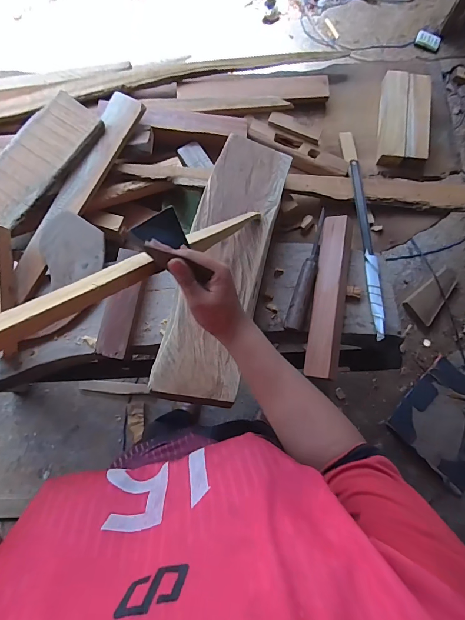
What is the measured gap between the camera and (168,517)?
238 millimetres

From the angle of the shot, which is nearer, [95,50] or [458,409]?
[458,409]

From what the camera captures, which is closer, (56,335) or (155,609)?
(155,609)

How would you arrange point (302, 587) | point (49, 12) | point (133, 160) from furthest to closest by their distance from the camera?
point (49, 12)
point (133, 160)
point (302, 587)

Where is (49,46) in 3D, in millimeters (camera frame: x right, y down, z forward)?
(-920, -1321, 1744)

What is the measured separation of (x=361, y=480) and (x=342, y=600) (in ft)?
0.46

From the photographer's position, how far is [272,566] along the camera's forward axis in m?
0.19

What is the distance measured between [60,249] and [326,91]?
0.63 metres

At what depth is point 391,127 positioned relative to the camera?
0.72m

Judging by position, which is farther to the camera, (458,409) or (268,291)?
(458,409)

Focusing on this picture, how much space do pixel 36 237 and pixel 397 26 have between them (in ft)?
6.24

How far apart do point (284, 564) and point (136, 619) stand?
0.08 m

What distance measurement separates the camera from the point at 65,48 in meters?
1.75

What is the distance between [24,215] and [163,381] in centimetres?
37.8

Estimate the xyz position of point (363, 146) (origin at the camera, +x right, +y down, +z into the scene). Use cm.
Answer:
(27.9, -34.8, 74.1)

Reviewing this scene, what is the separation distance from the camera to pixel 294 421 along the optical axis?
14.36 inches

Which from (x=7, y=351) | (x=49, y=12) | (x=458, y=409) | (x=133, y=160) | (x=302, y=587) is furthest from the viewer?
(x=49, y=12)

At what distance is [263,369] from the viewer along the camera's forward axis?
1.216 ft

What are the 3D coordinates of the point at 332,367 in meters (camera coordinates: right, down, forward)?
(0.162, 0.093, 0.560)

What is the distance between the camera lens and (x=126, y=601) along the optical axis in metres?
0.18

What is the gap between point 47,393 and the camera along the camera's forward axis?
4.188 feet

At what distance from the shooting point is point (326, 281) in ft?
1.96

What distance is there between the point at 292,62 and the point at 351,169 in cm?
27.0
